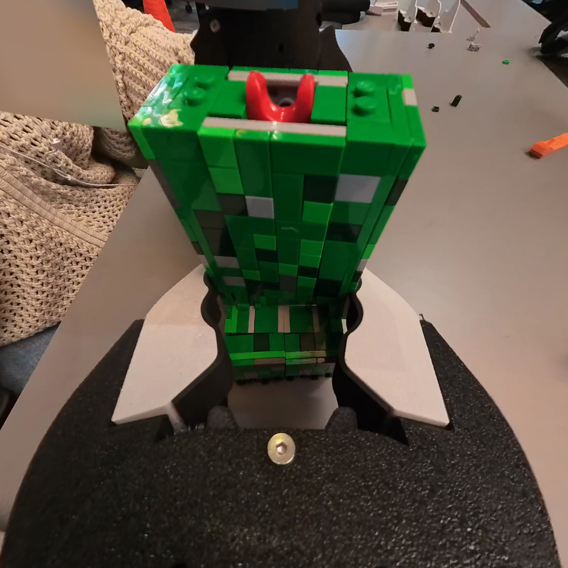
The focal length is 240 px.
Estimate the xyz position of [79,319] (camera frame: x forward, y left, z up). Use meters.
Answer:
(0.182, 0.157, -0.027)

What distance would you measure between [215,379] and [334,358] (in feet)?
0.234

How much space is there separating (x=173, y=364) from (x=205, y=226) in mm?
44

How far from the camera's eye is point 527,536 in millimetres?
42

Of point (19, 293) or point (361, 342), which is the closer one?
point (361, 342)

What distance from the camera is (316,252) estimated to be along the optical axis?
3.25 inches

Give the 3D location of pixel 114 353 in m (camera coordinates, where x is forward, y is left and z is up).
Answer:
(0.074, 0.053, -0.022)

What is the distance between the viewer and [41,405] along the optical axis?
0.154 meters

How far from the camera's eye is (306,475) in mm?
46

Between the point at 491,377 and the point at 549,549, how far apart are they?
0.157 m

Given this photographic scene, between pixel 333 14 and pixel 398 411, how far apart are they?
2.716ft

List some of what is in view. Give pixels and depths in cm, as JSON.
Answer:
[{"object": "table", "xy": [461, 245], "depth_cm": 21.8}, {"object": "model", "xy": [276, 199], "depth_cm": 6.5}]

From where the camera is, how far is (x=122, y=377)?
6.7 centimetres

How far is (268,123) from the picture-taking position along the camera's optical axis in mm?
52

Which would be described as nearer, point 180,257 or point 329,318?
point 329,318

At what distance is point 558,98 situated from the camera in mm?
347

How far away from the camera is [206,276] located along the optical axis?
0.367 feet
